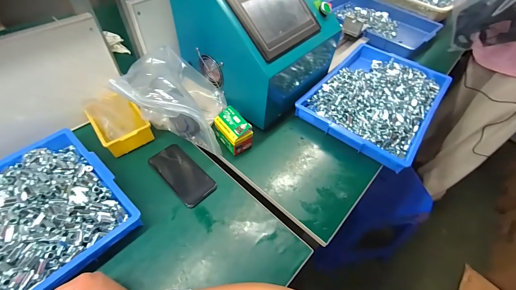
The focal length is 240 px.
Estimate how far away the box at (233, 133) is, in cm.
55.6
